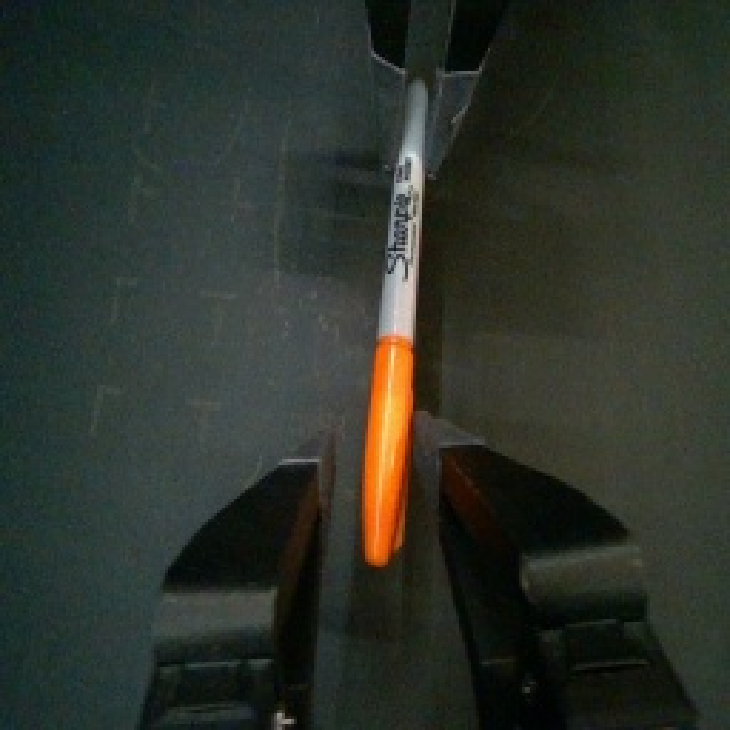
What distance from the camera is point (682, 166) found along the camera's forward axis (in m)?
0.23

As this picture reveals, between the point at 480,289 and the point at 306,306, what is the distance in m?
0.08

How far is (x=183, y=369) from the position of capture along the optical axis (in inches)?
8.01

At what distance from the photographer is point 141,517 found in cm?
18.9

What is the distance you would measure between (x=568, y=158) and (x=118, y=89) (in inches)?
9.24

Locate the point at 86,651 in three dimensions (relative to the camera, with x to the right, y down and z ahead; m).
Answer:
(-0.112, 0.085, 0.178)

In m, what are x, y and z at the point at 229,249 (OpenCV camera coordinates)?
(-0.065, -0.044, 0.215)

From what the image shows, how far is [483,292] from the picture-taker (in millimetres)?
214

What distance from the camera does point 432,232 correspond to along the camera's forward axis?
8.49 inches

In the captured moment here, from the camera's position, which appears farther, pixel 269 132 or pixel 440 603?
pixel 269 132

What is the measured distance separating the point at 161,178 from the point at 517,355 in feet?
0.61

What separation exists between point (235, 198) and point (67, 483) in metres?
0.12

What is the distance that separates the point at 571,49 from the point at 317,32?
0.14 metres

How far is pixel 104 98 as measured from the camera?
0.745ft

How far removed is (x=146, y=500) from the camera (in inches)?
7.48

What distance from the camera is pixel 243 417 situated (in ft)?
0.65

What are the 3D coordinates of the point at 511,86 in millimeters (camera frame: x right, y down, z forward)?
(78, -112, 235)

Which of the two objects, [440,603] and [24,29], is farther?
[24,29]

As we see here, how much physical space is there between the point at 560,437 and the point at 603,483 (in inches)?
0.91

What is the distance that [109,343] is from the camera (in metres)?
0.20
